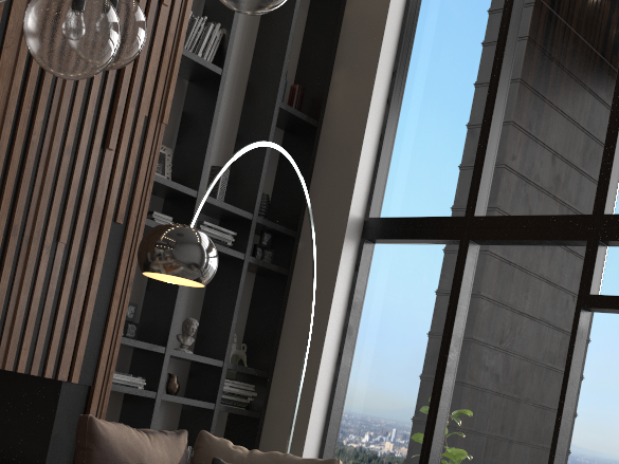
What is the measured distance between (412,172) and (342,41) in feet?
3.79

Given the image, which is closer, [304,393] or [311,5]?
[304,393]

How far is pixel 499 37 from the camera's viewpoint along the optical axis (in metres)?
6.23

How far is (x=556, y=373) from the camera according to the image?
17.7 ft

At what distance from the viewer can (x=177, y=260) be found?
3.50 meters

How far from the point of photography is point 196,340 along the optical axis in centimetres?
641

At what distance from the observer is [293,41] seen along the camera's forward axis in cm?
713

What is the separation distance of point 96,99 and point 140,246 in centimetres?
194

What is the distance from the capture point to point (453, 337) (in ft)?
19.1

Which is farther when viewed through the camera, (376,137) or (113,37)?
(376,137)

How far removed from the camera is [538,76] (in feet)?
19.9

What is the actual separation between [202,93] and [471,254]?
6.71ft

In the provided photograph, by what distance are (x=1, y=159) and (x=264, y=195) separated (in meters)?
2.23

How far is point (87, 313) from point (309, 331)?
1.27 meters

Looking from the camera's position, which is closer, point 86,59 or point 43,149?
point 86,59

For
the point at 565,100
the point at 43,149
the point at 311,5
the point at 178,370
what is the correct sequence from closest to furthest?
the point at 43,149 → the point at 565,100 → the point at 178,370 → the point at 311,5

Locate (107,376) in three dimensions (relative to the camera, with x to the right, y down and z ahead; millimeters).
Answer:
(-1175, 839, 5286)

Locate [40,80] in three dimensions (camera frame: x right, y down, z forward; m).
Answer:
(-1.43, -0.80, 5.02)

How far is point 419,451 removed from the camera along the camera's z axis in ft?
19.1

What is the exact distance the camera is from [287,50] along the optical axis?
6.60 m

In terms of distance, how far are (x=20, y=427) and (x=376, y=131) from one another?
125 inches

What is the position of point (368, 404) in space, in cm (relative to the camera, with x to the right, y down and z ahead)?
(40, 117, 621)

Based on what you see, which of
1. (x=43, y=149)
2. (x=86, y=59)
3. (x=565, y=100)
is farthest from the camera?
(x=565, y=100)
